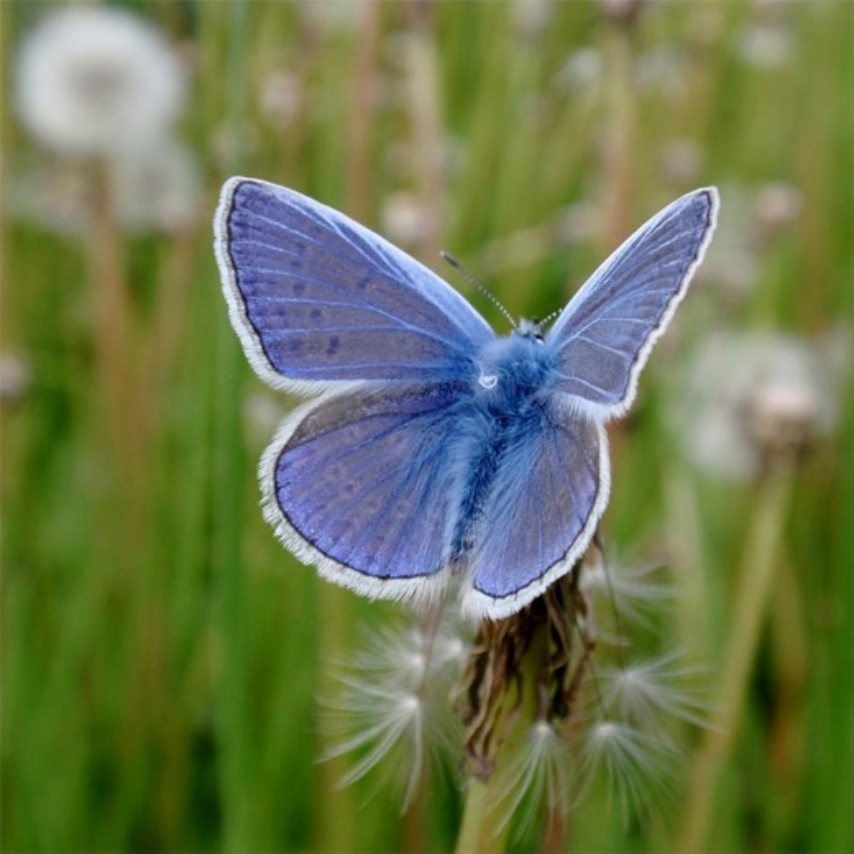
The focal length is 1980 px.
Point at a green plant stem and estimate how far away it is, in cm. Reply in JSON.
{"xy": [738, 656], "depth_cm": 15.8}
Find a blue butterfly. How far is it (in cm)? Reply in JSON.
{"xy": [437, 399], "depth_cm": 13.2}
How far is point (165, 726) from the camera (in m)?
0.188
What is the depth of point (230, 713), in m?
0.131
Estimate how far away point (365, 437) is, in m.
0.129
